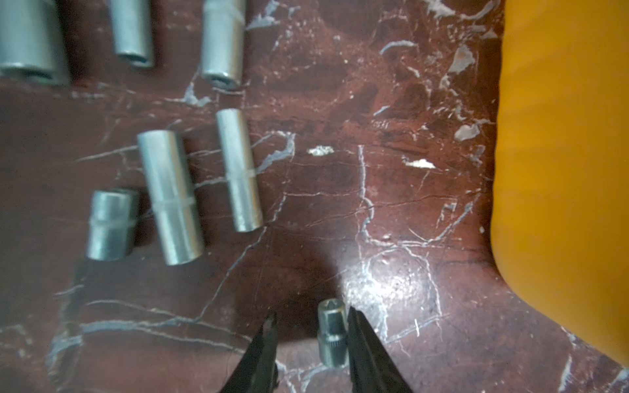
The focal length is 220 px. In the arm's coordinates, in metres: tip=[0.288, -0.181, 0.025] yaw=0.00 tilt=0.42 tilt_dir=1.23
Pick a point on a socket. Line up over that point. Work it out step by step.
Socket: at (331, 335)
Where the gripper would land: (314, 320)
Error right in the image ≈ 0.007 m
Error up in the image ≈ -0.003 m
Image right, in the arm's axes = (cos(yaw), sin(yaw)) = (cos(0.00), sin(0.00)) = (1.000, 0.000)
Image up, in the arm's axes = (-sin(yaw), cos(yaw)) = (0.000, 1.000)
Move = error right × image right + error up × image up = 0.007 × (1.000, 0.000) + (-0.003) × (0.000, 1.000) = (0.007, -0.003) m
Goal = tip + move = (0.288, -0.181) + (0.007, -0.003) = (0.295, -0.184) m
Distance to move = √(0.007² + (-0.003)²) = 0.008 m
Lined up already (within 0.02 m)? 0.008 < 0.02, so yes
